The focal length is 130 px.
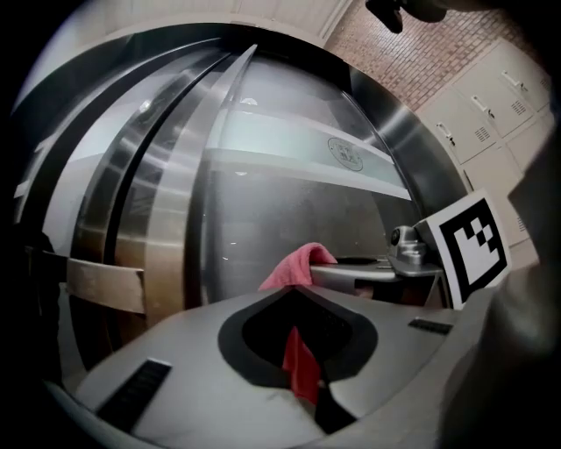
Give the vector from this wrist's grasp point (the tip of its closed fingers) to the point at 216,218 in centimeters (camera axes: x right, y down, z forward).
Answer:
(-10.0, -5.9, 5.2)

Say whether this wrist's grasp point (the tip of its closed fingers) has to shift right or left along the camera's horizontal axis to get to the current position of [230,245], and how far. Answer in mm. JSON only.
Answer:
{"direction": "left", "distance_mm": 79}

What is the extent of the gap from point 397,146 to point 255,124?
729 millimetres

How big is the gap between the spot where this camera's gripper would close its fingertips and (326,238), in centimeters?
12.4

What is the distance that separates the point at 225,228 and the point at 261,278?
0.262 ft

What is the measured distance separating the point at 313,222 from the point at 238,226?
11.8cm

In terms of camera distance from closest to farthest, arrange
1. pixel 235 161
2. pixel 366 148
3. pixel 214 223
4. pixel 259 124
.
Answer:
pixel 214 223 → pixel 235 161 → pixel 259 124 → pixel 366 148

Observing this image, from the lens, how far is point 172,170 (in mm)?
139

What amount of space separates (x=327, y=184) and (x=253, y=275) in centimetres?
21.7

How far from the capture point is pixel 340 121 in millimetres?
420

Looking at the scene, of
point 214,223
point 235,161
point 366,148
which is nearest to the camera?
point 214,223

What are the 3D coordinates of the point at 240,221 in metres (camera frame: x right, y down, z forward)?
(-0.061, -0.002, 0.173)

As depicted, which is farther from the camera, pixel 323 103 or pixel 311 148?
pixel 323 103

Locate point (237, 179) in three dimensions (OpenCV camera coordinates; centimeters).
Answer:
(-7.4, -6.7, 18.9)

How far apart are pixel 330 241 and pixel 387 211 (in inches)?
9.54

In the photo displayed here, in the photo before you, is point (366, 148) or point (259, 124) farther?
point (366, 148)

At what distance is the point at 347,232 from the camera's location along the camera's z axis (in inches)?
9.34

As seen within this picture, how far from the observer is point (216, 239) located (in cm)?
15.4

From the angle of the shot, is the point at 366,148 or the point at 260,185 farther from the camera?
the point at 366,148

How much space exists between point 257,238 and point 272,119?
11.42 inches

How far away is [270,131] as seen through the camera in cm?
25.3

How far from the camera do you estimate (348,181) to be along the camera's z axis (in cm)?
29.1

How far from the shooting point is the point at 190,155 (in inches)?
6.14

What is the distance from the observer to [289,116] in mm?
305

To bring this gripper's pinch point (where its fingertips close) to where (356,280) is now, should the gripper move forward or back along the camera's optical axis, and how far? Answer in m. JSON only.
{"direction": "back", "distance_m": 0.022}

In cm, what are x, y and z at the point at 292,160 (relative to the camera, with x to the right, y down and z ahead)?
(1.3, -12.5, 24.6)

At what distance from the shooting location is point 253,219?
181 millimetres
